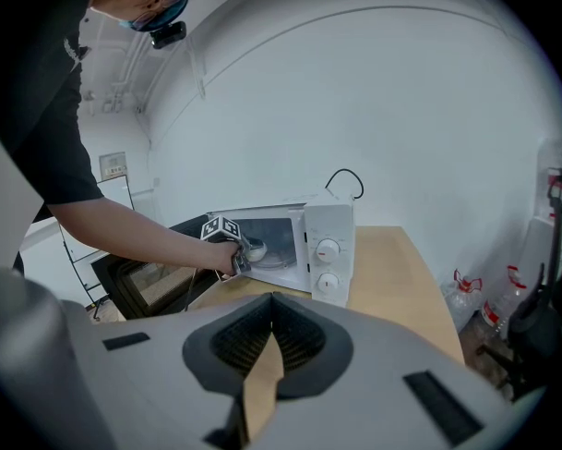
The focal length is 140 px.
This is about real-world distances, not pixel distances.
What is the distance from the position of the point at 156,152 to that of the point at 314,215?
250.1cm

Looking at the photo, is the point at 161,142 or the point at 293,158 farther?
the point at 161,142

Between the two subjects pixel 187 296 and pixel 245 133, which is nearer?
pixel 187 296

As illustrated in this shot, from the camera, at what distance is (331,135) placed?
0.61 meters

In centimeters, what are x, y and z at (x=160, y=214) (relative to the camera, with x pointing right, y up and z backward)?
(-203.5, 16.7, -188.0)

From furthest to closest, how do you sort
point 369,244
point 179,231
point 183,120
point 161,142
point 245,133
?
point 161,142 → point 183,120 → point 245,133 → point 369,244 → point 179,231

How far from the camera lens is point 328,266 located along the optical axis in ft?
0.78

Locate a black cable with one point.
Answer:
(343, 170)

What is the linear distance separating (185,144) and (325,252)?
5.376 ft

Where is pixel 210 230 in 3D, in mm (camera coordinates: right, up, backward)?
(-170, -14, -315)

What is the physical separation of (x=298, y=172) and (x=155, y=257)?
743 millimetres

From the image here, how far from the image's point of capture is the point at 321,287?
24.4 cm

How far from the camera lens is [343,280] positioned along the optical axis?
0.23 m

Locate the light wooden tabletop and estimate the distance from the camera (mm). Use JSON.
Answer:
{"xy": [389, 262], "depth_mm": 365}

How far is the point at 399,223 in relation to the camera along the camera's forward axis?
1.953ft

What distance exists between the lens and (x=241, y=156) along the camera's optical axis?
886 mm

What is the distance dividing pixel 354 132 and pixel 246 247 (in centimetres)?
70.6

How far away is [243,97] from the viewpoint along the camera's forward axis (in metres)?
0.73

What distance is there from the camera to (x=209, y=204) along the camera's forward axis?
47.51 inches
